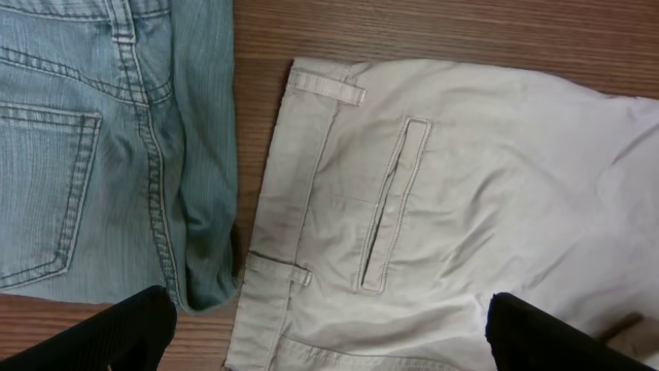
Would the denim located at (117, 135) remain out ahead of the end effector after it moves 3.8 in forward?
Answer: yes
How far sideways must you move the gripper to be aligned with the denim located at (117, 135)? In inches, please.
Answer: 5.5 in to the left
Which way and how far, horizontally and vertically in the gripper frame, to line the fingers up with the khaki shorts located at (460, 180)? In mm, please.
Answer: 107 mm to the right, then 45 mm down
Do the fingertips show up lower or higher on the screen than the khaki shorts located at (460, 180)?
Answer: lower
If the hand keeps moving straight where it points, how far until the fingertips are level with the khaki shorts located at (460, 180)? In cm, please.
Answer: 18.0 cm
